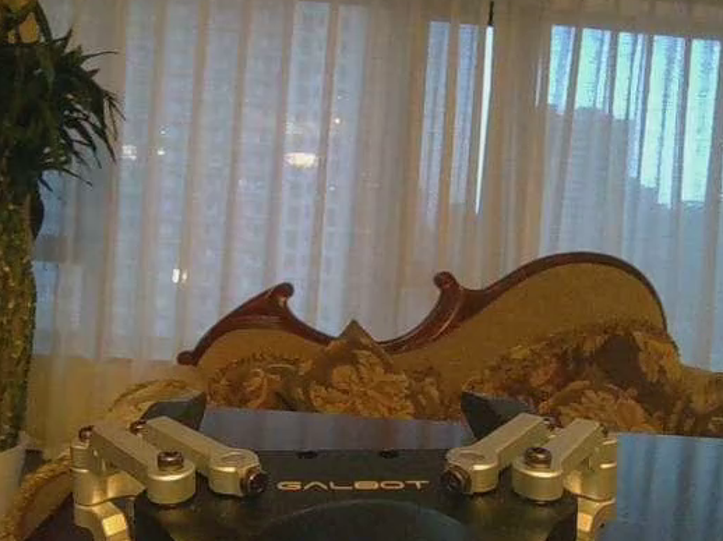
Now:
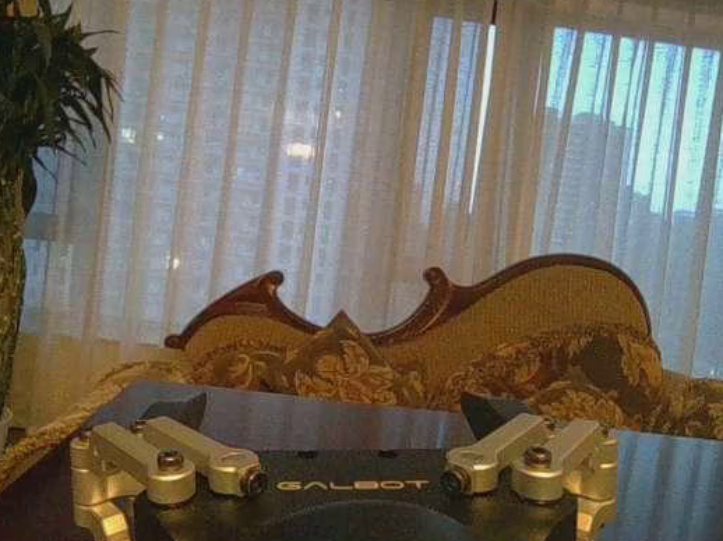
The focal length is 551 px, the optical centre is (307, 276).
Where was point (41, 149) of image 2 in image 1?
[46, 172]
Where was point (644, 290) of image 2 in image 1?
[657, 284]
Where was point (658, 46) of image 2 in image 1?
[657, 39]
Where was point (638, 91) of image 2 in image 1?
[639, 84]
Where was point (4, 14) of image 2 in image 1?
[6, 41]
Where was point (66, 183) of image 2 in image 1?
[72, 204]
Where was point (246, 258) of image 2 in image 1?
[253, 270]
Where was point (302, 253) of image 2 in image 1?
[309, 262]
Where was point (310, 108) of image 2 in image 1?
[310, 117]
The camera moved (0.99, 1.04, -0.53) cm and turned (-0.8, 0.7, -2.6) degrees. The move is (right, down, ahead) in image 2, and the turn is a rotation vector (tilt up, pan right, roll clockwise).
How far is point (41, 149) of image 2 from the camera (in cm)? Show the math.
In image 1: (46, 172)
Lens distortion: small
With the camera's turn undone = (46, 172) rotated by (0.8, -0.7, 2.6) degrees = (42, 151)
Shift in y = 151 - 149 = 2 px, too small to triangulate
Depth ≈ 240.5 cm
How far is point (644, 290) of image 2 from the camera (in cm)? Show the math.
In image 1: (657, 284)
Lens distortion: small
With the camera's turn undone = (657, 284) rotated by (0.8, -0.7, 2.6) degrees = (647, 292)
Shift in x = 647 - 644 = 3 px, too small to triangulate
Depth ≈ 258.5 cm
